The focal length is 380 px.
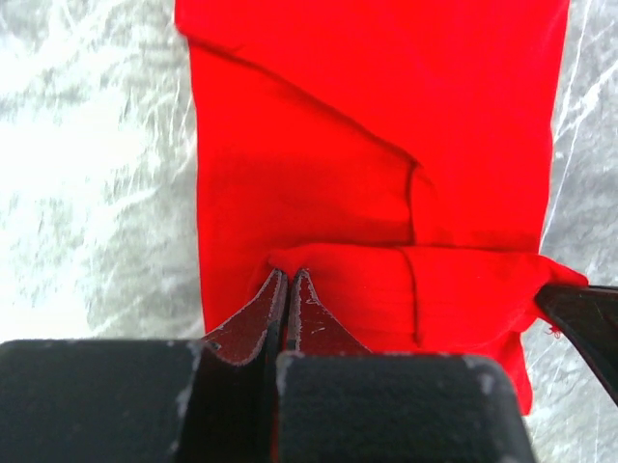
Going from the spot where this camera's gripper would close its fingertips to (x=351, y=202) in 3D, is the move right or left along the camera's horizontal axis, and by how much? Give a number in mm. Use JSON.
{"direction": "right", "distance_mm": 30}

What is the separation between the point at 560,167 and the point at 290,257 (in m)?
0.23

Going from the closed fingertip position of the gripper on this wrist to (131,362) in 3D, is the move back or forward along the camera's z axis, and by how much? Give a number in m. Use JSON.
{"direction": "back", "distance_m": 0.117}

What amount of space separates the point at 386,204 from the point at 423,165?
30 millimetres

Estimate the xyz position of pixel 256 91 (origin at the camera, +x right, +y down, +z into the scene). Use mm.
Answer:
(-25, -70, 185)

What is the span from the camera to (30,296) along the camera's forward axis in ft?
0.54

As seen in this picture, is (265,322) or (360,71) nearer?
(265,322)

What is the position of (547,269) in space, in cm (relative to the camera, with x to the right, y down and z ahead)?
(13.4, 2.0, 20.9)

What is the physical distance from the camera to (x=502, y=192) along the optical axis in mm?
233

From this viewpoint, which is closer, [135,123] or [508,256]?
[135,123]

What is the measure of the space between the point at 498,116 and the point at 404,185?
0.253ft

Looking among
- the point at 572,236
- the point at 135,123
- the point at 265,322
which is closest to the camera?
the point at 265,322

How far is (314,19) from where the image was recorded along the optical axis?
180 mm

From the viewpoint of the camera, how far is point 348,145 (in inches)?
8.03

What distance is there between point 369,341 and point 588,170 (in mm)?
241

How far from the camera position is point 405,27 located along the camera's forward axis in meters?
0.20

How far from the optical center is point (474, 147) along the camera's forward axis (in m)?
0.22

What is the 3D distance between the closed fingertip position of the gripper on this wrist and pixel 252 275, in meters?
0.05

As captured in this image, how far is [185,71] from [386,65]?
0.10 meters

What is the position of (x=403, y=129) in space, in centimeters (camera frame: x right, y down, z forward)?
(5.2, -5.6, 20.3)

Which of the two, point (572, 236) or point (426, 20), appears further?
point (572, 236)

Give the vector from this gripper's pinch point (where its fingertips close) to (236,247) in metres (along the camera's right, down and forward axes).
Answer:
(-0.030, -0.011, 0.040)

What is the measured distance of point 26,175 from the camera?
159 millimetres

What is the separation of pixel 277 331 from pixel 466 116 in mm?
189

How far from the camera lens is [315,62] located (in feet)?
0.60

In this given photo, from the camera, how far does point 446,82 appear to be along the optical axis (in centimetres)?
21.2

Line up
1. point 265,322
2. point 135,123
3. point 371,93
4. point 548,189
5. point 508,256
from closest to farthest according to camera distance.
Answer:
point 265,322 < point 135,123 < point 371,93 < point 508,256 < point 548,189
